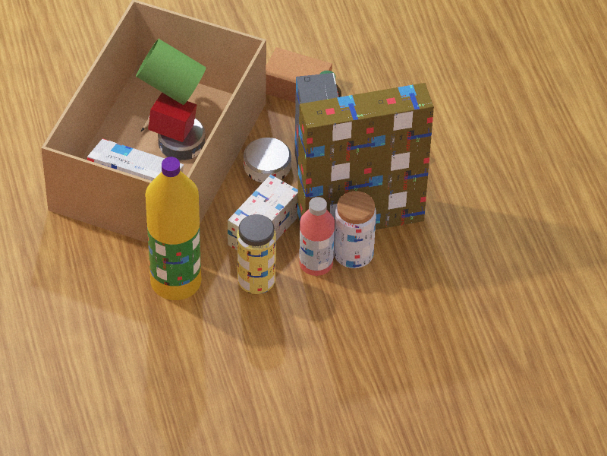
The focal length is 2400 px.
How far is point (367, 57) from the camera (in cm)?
447.5
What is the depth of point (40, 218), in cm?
422.6
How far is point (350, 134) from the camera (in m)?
4.001
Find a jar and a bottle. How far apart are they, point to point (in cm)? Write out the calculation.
Jar: at (256, 254), depth: about 403.5 cm
Bottle: at (316, 239), depth: about 407.5 cm
Offset in the image plane: about 10.4 cm
Depth offset = 407.5 - 403.5 = 4.0 cm
Total distance = sqrt(offset in the image plane^2 + depth offset^2) = sqrt(10.4^2 + 4.0^2) = 11.1 cm
